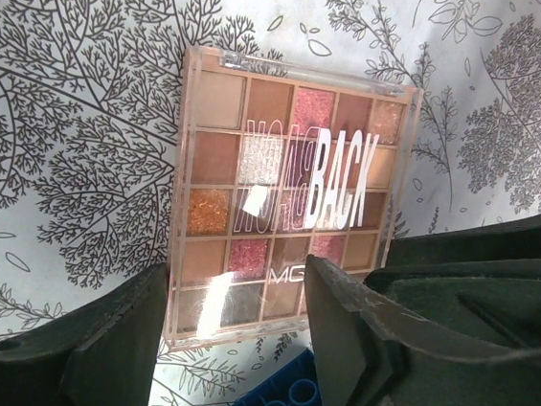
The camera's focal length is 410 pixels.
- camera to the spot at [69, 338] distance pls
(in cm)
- 7.1cm
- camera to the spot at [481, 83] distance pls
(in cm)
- 21.1cm
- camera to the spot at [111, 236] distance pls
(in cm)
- 13.6cm
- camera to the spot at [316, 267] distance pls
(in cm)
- 13.3cm
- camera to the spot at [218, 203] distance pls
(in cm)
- 14.4cm
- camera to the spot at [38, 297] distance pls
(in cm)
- 12.9cm
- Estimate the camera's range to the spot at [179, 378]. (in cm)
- 16.7cm
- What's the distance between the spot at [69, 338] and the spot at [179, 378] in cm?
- 10.7cm
